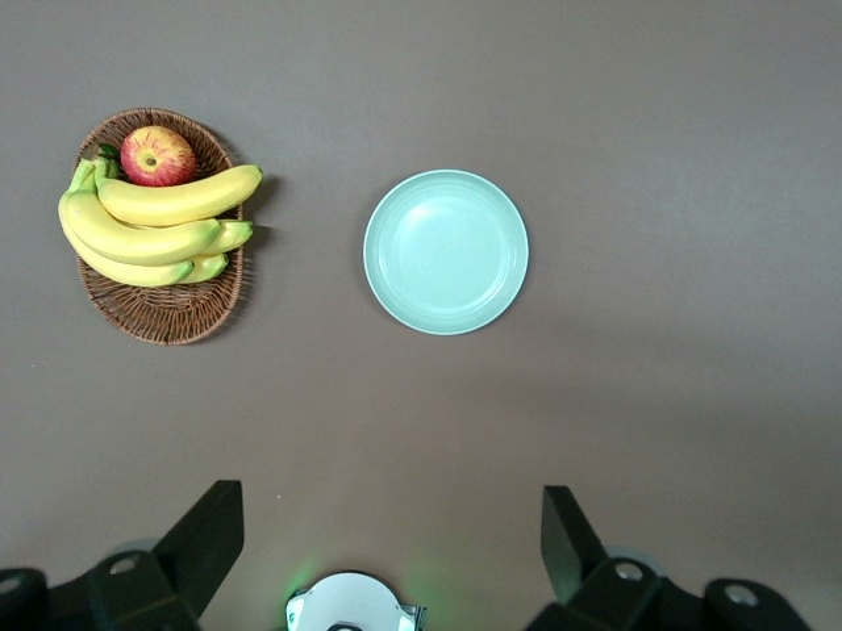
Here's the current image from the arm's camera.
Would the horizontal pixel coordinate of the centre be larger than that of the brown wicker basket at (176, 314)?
Yes.
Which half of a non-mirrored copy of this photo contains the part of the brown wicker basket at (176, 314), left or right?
Left.
